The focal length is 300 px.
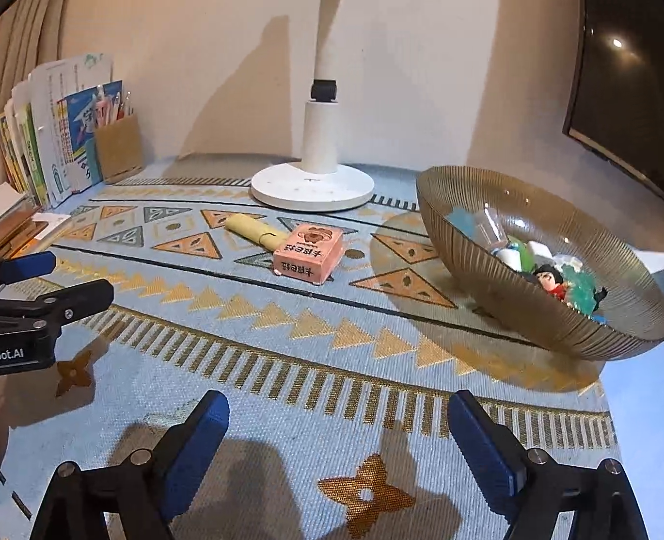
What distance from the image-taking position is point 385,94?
0.375 meters

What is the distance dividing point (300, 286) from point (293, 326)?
0.137 feet

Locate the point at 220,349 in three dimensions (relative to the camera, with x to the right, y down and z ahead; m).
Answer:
(-0.069, 0.047, 0.170)

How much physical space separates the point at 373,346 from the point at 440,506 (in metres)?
0.104

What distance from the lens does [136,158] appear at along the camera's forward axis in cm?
46.0

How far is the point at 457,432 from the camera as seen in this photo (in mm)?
92

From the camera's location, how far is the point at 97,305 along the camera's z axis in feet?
0.417

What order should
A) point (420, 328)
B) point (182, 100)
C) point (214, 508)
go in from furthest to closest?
1. point (182, 100)
2. point (420, 328)
3. point (214, 508)

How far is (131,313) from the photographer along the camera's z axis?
0.187 meters

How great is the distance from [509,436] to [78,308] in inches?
7.62

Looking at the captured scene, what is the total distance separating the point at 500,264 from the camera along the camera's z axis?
0.138m

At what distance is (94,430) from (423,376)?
201mm

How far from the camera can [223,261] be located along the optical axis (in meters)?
0.244

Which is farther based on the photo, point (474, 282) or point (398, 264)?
point (398, 264)

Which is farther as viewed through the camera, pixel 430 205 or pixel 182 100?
pixel 182 100

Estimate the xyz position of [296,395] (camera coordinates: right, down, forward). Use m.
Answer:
(-0.019, 0.067, 0.149)

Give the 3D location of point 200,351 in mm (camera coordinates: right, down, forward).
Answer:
(-82, 48, 166)

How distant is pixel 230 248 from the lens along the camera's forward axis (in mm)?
261

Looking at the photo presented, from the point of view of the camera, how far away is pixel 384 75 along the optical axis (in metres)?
0.359

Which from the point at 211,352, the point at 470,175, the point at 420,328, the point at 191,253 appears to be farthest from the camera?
the point at 470,175

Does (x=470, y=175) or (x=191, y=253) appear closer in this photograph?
(x=191, y=253)

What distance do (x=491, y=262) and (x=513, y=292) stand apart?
2.0 centimetres

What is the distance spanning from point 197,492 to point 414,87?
0.481 m
